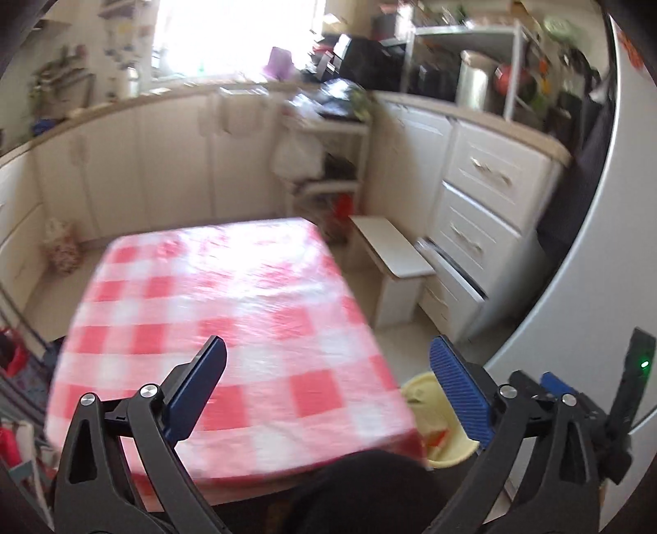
> Is the bin @ x=423, y=394 nearer the camera than the white stool @ x=393, y=255, or is it the reverse?
The bin
> between the red-and-white checked table @ x=230, y=304 and the spot at x=276, y=394 which is further from camera
The red-and-white checked table @ x=230, y=304
> Please report the distance between the lens and the spot at x=382, y=368. Give it in centimeters.
30.1 cm
> Estimate depth: the spot at x=226, y=390. Give it in centimeters.
25.4 cm
